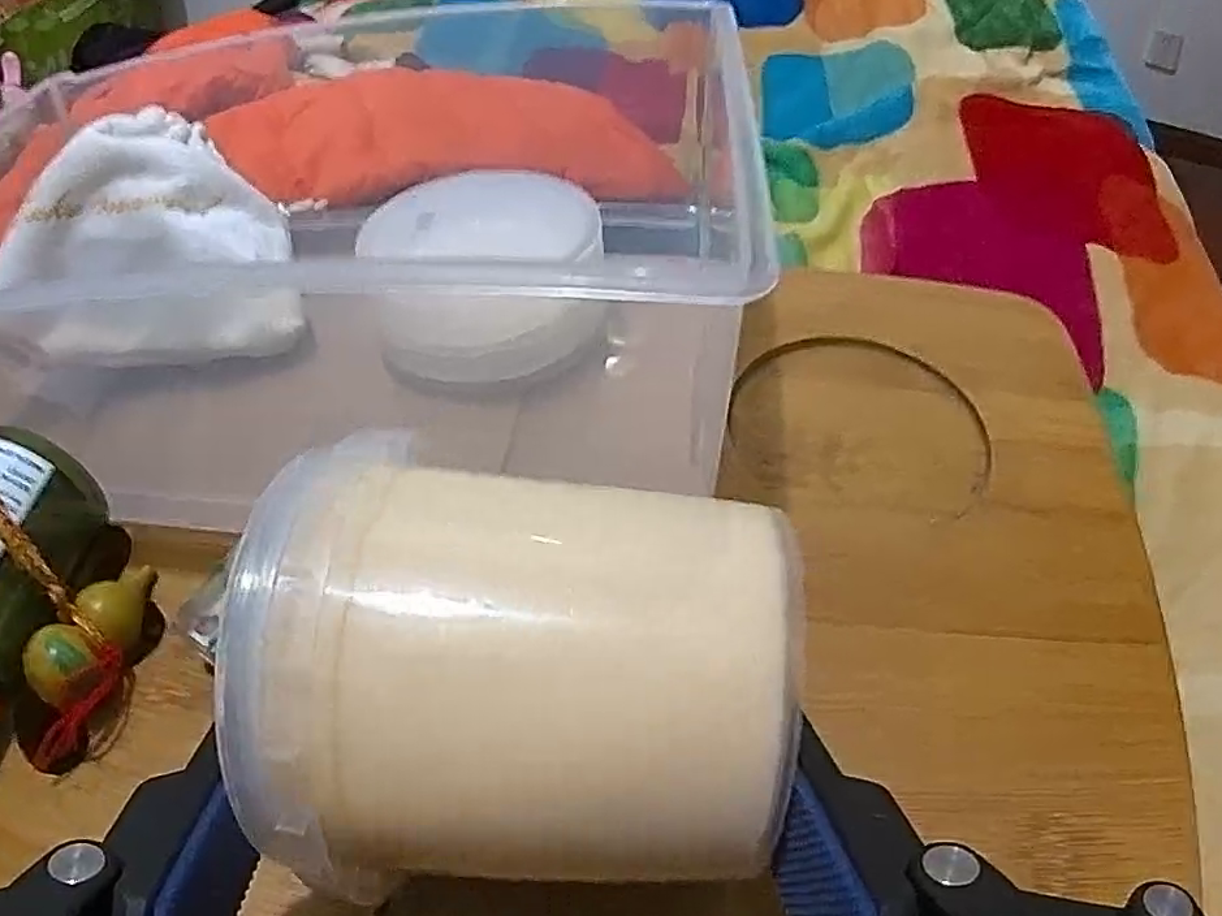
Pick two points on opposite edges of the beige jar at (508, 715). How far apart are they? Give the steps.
True size ≈ 5.1 cm
Edge pixels: (508, 476), (508, 880)
Size in the image = 880 - 476 = 404 px
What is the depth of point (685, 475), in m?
0.14
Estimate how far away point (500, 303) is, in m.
0.11
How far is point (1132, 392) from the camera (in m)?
0.31
